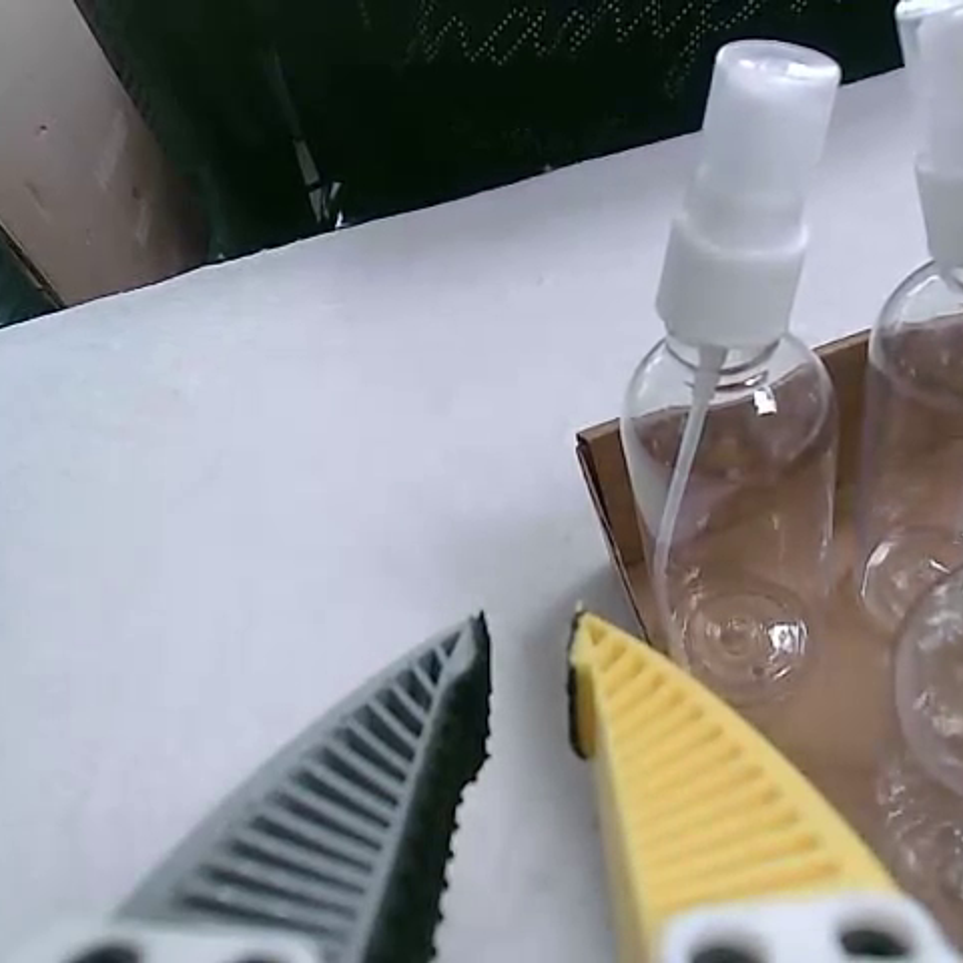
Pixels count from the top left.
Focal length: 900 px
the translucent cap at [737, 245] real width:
17 mm.
